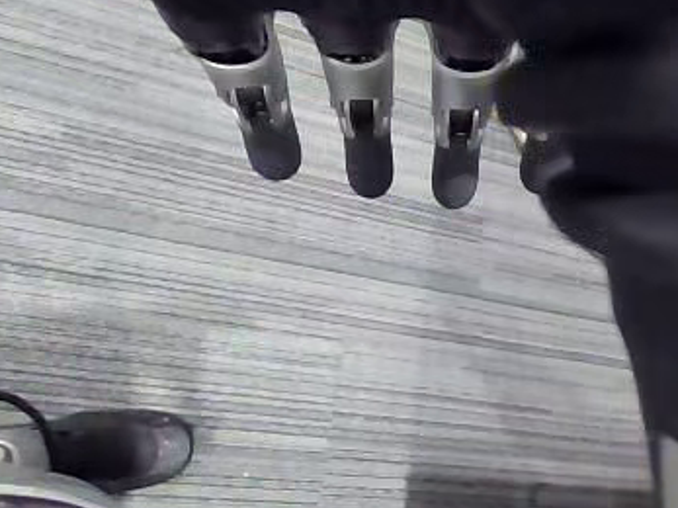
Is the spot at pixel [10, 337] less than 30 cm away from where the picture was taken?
No
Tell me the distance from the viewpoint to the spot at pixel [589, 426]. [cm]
~64.9 cm
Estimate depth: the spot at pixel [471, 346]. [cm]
~63.9 cm
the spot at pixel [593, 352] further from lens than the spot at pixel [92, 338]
Yes
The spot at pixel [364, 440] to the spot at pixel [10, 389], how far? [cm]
~31.2 cm
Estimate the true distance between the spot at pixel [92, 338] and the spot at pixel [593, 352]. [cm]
~52.9 cm
